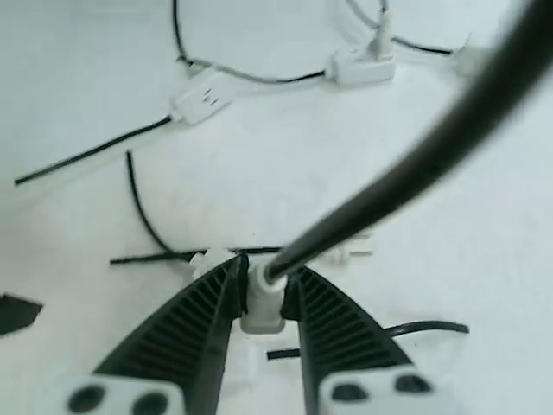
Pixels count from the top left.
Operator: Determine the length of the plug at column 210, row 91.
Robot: 0.057 m
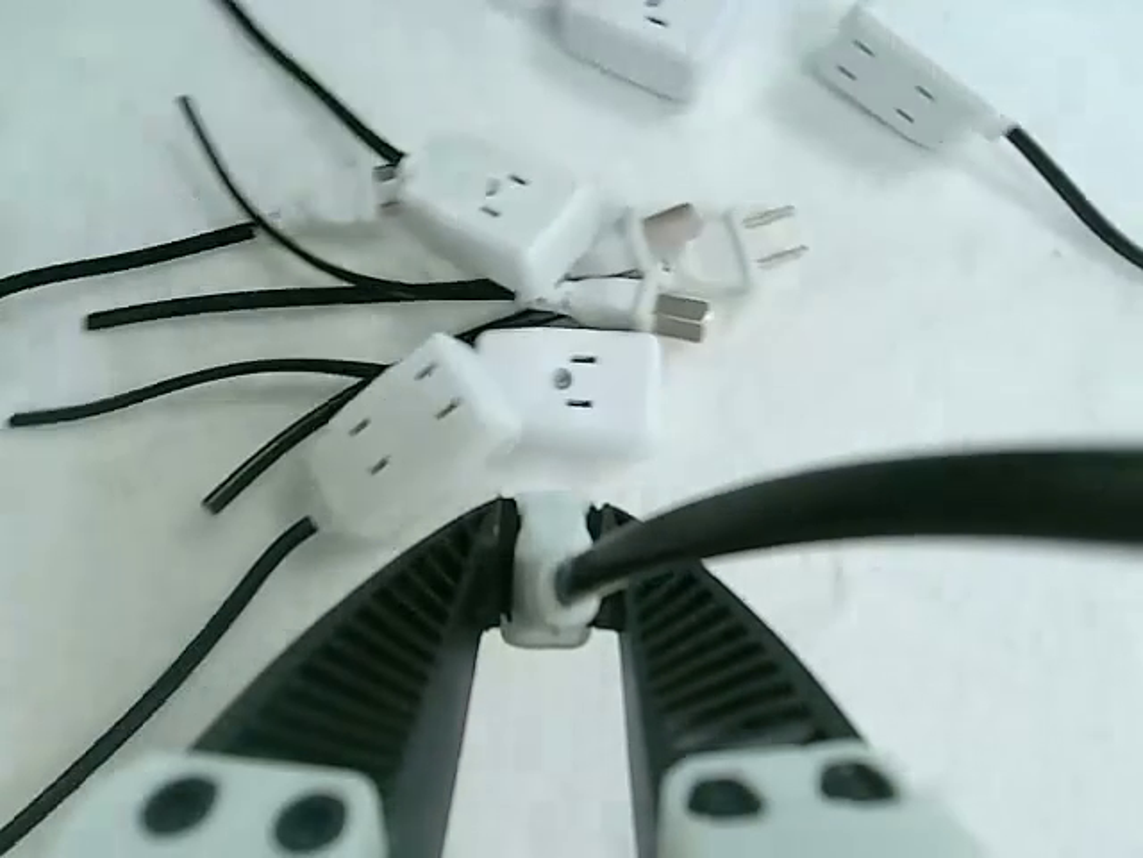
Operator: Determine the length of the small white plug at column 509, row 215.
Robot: 0.055 m
